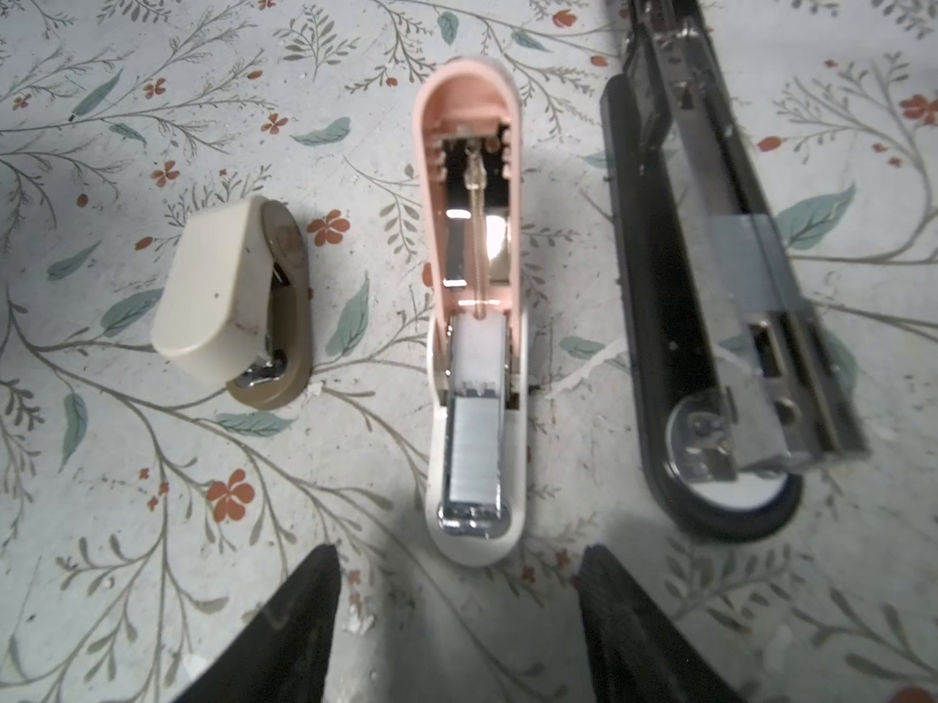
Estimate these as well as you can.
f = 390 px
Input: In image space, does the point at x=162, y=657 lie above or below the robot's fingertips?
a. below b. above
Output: a. below
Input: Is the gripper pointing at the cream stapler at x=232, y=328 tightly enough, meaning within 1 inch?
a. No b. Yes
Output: a. No
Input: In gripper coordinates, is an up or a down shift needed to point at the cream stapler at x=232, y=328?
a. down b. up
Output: b. up
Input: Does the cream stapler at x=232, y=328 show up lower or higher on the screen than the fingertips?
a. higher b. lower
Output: a. higher
